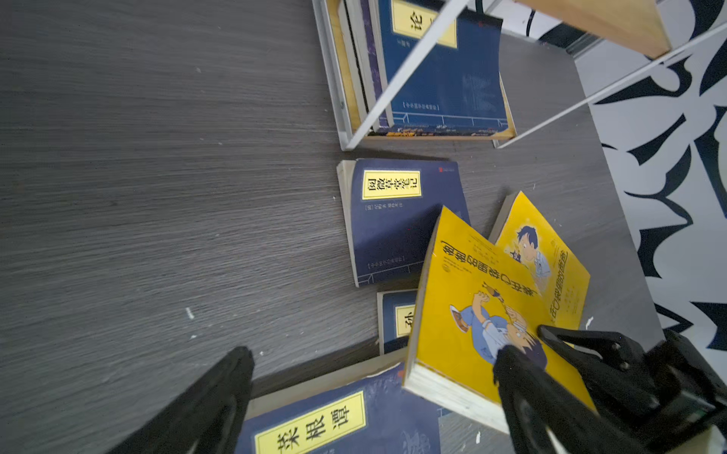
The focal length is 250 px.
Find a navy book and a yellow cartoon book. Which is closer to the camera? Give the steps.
Navy book: pixel (395, 193), depth ≈ 29.7 cm
Yellow cartoon book: pixel (523, 233), depth ≈ 39.3 cm
Depths: 29.7 < 39.3
Answer: navy book
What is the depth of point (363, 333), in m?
0.269
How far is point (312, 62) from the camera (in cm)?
30.9
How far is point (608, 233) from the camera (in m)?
0.552
